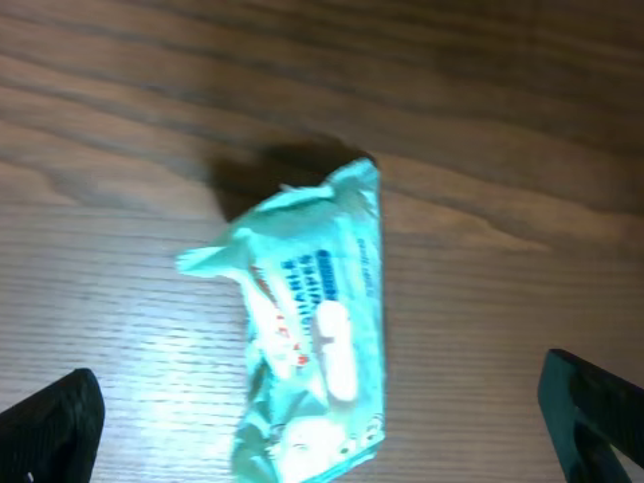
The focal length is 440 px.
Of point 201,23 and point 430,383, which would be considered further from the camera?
point 430,383

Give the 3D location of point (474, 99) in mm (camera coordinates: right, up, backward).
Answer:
(61, 57, -176)

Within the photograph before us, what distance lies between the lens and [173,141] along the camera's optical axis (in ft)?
0.535

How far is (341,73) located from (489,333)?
0.131m

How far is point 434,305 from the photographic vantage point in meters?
0.194

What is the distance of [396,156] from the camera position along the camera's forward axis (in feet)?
0.579

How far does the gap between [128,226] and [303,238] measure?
0.078 metres

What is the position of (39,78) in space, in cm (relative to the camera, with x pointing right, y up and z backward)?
(-10.1, 5.9, -15.1)

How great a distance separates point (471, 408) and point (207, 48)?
0.639ft

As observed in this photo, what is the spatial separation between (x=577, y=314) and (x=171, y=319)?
0.184m

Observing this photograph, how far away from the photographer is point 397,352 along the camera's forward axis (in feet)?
0.645

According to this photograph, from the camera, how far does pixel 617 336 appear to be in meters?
0.211

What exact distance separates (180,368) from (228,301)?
37 mm

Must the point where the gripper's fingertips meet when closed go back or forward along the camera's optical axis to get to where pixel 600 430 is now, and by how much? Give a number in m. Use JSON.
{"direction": "back", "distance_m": 0.017}

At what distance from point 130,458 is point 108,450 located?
0.010 meters

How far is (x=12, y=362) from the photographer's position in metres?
0.173

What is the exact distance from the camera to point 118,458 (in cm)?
18.9

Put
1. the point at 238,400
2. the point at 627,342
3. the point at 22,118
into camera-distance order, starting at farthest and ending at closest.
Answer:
the point at 627,342
the point at 238,400
the point at 22,118

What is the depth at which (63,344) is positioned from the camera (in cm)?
17.4

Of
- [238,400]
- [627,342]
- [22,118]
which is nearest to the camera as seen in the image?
[22,118]

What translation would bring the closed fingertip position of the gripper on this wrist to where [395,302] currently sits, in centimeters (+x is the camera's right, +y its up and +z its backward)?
(3.5, 0.8, -9.6)

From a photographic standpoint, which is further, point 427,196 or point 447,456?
point 447,456

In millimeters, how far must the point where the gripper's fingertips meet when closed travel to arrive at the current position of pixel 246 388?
104

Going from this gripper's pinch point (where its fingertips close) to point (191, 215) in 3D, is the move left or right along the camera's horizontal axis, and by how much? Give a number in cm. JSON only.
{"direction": "left", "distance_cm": 4.8}

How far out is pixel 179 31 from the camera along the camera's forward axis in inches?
6.09

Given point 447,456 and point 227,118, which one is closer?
point 227,118

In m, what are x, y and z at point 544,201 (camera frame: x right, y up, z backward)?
(0.096, 0.017, -0.190)
